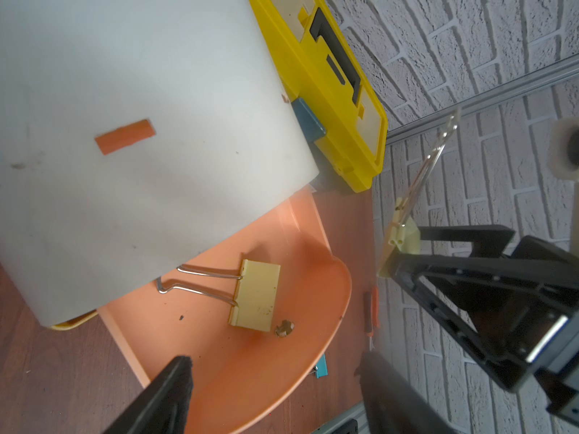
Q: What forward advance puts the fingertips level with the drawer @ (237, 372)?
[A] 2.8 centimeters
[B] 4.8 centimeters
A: B
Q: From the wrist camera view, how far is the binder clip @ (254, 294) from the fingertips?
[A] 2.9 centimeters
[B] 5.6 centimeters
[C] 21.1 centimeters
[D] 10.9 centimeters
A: D
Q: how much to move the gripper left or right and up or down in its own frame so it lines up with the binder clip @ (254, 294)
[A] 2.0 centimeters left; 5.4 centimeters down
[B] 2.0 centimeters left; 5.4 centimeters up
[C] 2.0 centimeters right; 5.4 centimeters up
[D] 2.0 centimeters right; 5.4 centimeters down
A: A
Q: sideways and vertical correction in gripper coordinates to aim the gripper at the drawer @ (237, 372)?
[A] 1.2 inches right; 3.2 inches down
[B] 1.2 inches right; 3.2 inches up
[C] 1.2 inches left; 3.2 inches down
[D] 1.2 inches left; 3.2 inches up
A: C
